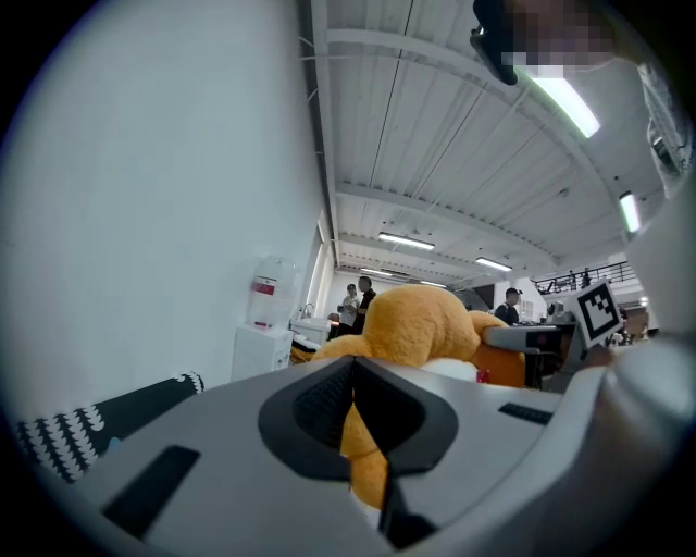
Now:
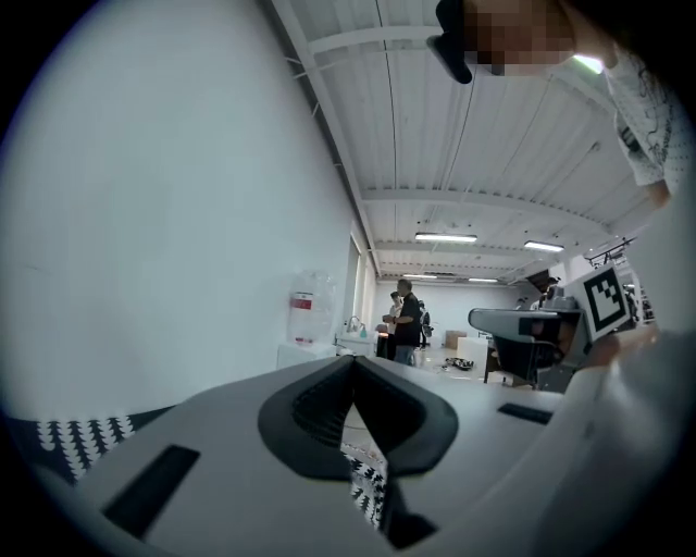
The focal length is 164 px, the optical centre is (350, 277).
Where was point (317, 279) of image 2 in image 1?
[282, 265]
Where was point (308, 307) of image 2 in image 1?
[270, 292]
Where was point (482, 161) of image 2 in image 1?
[454, 181]
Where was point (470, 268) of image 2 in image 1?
[423, 271]
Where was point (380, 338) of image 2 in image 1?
[332, 327]
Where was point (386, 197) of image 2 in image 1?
[359, 193]
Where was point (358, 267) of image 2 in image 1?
[319, 254]
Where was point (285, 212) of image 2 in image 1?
[260, 194]
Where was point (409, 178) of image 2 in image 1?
[384, 181]
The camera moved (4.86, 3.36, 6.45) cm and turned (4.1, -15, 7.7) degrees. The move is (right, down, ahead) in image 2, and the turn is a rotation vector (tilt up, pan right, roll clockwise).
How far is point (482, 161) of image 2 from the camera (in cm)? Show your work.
In image 1: (454, 181)
Lens distortion: too large to triangulate
Depth ≈ 139.1 cm
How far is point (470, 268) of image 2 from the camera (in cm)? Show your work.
In image 1: (423, 271)
Lens distortion: too large to triangulate
Depth ≈ 435.0 cm
